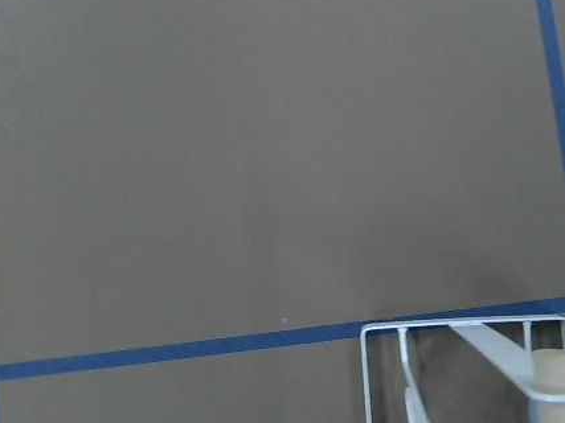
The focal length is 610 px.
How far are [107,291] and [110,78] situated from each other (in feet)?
0.474

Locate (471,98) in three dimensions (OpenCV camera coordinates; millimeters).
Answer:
(127, -76, 400)

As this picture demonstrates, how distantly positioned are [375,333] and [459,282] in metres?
0.065

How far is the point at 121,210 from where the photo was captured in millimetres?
425

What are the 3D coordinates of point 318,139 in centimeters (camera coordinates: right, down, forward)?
(2.4, -4.9, 41.1)

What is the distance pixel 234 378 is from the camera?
0.415 meters

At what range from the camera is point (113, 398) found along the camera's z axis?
1.391 feet

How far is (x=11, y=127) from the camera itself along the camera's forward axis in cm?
43.4

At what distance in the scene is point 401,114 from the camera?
40.5cm

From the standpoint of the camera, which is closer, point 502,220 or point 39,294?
point 502,220

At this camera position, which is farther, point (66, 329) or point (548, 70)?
point (66, 329)

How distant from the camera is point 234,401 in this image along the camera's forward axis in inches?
16.33

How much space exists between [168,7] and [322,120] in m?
0.132

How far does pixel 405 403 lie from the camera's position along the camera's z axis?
399 millimetres

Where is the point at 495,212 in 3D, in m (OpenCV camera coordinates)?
(0.141, 0.001, 0.398)

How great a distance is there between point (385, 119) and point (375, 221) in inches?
2.71

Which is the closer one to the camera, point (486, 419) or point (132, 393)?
point (486, 419)

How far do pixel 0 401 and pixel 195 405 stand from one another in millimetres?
131

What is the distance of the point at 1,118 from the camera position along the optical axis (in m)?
0.434

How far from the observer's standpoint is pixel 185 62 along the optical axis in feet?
1.381

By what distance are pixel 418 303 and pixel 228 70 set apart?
202mm
